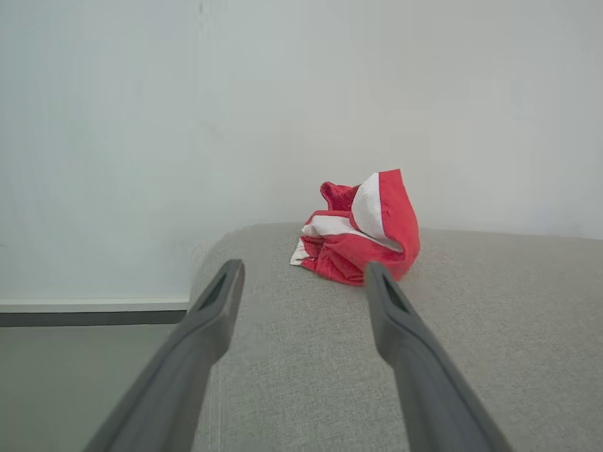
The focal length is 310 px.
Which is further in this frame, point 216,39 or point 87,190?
point 87,190

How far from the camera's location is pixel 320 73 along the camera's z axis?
0.496 metres

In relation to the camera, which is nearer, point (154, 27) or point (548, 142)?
point (154, 27)

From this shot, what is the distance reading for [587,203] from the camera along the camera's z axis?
29.95 inches

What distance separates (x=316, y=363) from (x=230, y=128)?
403 mm

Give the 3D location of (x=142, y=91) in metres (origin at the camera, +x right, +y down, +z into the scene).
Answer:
(-0.232, -0.196, 0.461)

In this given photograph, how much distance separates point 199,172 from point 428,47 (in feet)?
1.416

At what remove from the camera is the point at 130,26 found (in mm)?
421

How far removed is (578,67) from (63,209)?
97.9 cm

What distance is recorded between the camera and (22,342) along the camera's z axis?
0.569m

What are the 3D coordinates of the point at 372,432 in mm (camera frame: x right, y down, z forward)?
(48, 140, 193)

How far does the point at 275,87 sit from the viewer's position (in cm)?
49.3

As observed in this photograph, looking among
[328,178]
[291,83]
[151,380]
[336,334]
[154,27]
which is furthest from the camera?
[328,178]

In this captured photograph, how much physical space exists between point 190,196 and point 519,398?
20.91 inches

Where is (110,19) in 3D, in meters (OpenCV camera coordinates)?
(-0.252, -0.272, 0.413)

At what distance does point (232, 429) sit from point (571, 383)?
277 millimetres

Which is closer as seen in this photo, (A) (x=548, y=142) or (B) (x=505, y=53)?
(B) (x=505, y=53)

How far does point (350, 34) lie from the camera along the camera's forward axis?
47.7 cm

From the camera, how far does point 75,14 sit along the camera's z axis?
1.321 feet

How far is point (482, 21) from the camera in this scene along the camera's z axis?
49.9cm

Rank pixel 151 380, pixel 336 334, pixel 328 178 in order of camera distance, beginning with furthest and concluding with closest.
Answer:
pixel 328 178 > pixel 336 334 > pixel 151 380

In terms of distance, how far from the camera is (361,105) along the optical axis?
1.744 ft

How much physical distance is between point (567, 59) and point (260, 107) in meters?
0.579
